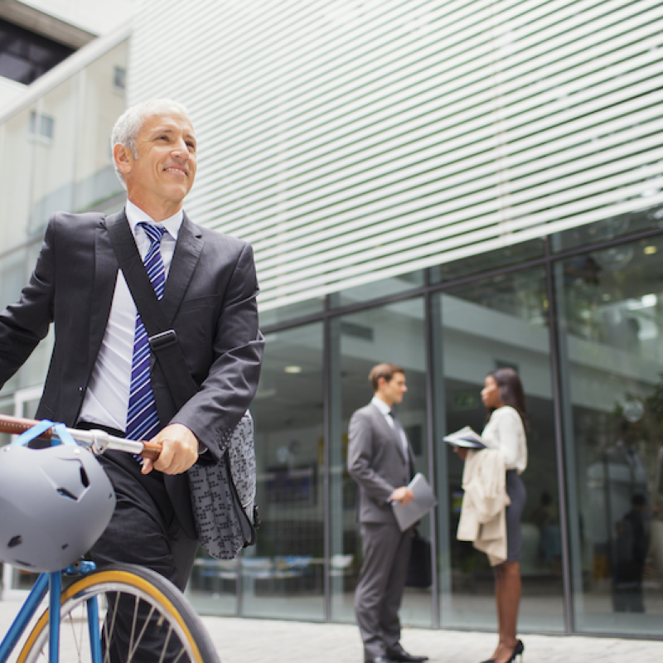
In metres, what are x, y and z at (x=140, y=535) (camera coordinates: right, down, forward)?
(-0.42, 0.45, 1.72)

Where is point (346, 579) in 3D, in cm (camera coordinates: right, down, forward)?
(15, 255, 798)

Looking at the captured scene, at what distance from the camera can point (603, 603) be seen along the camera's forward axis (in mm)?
6223

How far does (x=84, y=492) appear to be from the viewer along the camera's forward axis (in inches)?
53.4

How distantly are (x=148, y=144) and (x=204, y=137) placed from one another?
25.1 ft

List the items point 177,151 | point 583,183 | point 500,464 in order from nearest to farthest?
point 177,151 → point 500,464 → point 583,183

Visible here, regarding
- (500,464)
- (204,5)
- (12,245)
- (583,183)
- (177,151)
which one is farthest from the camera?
(12,245)

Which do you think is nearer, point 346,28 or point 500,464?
point 500,464

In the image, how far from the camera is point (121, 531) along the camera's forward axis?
1.71 m

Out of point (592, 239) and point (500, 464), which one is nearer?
point (500, 464)

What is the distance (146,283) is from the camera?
1941 mm

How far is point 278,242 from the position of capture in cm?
848

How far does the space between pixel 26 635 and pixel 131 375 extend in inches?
24.1

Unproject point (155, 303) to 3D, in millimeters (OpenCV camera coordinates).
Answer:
(-434, -68, 1913)

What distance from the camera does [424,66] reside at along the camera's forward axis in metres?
7.24

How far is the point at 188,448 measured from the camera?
1591 millimetres

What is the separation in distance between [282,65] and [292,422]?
3.98 m

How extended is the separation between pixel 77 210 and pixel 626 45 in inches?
357

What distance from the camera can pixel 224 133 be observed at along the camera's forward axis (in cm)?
920

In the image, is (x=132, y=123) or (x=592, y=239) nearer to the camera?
(x=132, y=123)

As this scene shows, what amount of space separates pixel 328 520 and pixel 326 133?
4.09 meters

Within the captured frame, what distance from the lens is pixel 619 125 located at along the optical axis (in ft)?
19.2

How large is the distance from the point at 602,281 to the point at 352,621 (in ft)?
13.6
